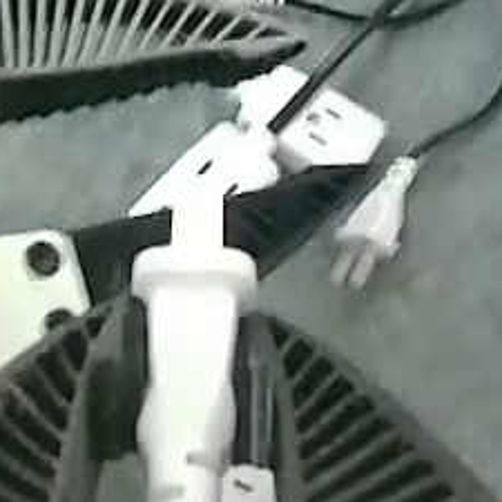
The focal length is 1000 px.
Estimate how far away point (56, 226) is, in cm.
35.6
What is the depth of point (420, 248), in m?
0.39
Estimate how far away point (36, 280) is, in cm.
16.2
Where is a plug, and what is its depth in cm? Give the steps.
Position in the image: (367, 239)
Opposite edges: (333, 281), (407, 190)
Span in pixels = sqrt((407 - 333)^2 + (281 - 190)^2) = 117 px
Physical span: about 4.5 cm
Distance from the camera = focal length * physical span / span in pixels = 1000 * 4.5 / 117 = 38.5 cm
